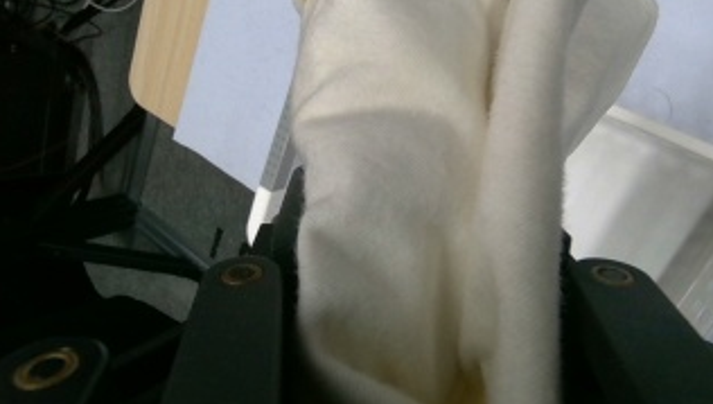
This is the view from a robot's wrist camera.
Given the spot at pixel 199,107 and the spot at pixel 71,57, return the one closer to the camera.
The spot at pixel 199,107
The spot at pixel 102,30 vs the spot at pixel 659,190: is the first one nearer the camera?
No
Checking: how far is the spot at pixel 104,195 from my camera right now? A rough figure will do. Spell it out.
One hundred fifty-three centimetres
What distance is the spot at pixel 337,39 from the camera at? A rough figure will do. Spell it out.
Nine centimetres
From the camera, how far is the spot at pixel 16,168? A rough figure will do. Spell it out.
One hundred thirty-six centimetres
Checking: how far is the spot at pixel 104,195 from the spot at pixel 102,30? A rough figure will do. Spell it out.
Forty-nine centimetres
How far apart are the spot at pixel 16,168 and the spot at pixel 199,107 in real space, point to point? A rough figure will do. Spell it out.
One hundred twenty-three centimetres
